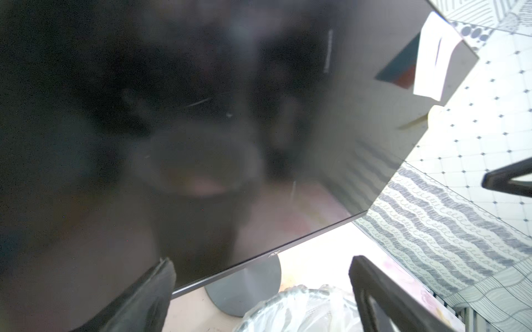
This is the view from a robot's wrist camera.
The straight-line distance between the gripper tips and the black monitor is 94 mm.
